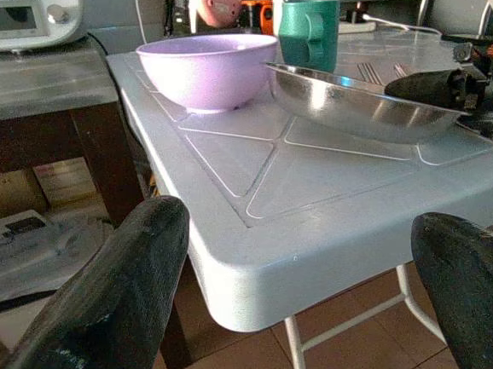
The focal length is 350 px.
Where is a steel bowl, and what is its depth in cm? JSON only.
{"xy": [353, 106], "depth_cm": 21.6}
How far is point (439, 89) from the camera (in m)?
0.272
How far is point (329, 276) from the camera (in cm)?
18.2
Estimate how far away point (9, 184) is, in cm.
91.4
